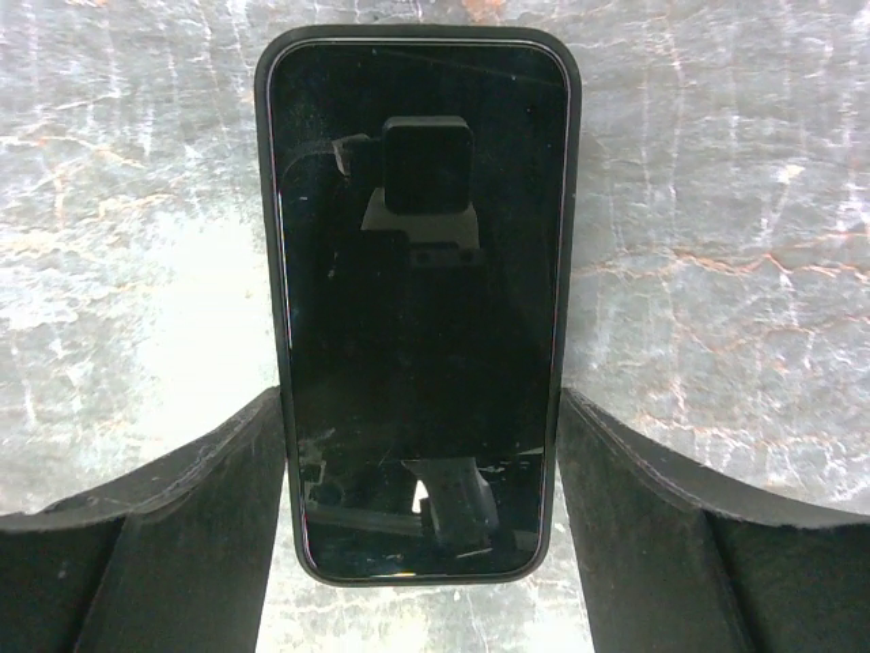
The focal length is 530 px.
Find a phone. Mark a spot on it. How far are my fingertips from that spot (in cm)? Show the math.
Where the fingertips would meet: at (425, 402), depth ≈ 14.9 cm
Phone: at (418, 146), depth ≈ 12.4 cm
Forward = object depth - fingertip depth = 12.4 - 14.9 = -2.5 cm
Right of the fingertips ≈ -0.2 cm
Down from the fingertips ≈ -6.3 cm
Distance = sqrt(forward^2 + right^2 + down^2) = sqrt((-2.5)^2 + (-0.2)^2 + (-6.3)^2) = 6.8 cm
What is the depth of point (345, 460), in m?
0.146
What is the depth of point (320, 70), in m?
0.120
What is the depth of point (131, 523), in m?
0.066
